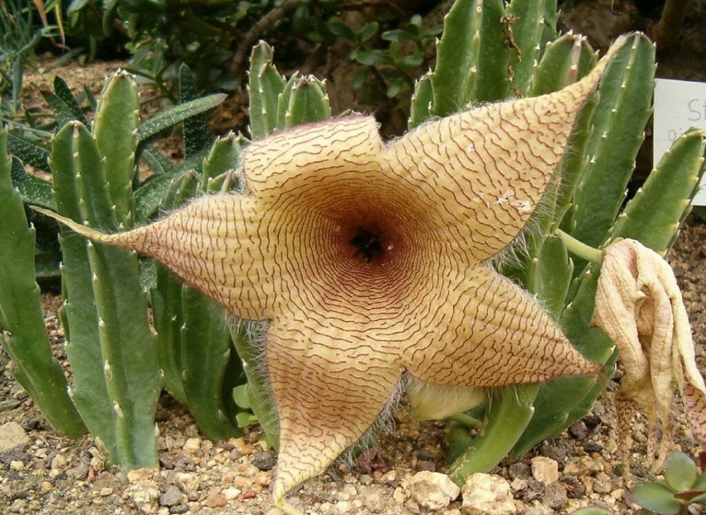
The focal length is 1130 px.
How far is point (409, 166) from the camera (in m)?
0.498
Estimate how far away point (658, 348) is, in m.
0.493
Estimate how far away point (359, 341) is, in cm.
51.3
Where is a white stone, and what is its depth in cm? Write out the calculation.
Position in the image: (487, 496)
Edge pixels: (461, 489), (516, 507)
Apparent size = sqrt((516 - 461)^2 + (507 - 489)^2) = 58 px
Actual size: about 2.8 cm
Depth = focal length * actual size / apparent size = 1130 * 2.8 / 58 = 54.6 cm
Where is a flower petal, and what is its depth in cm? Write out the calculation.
Position in the image: (491, 162)
Edge pixels: (428, 204), (622, 43)
Apparent size = sqrt((622 - 428)^2 + (204 - 43)^2) = 252 px
Actual size: about 10.8 cm
Depth = focal length * actual size / apparent size = 1130 * 10.8 / 252 = 48.4 cm
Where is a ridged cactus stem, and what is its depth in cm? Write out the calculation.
Position in the image: (105, 312)
Edge pixels: (71, 125), (134, 467)
Apparent size = sqrt((134 - 71)^2 + (467 - 125)^2) = 348 px
Actual size: about 17.7 cm
Depth = focal length * actual size / apparent size = 1130 * 17.7 / 348 = 57.5 cm
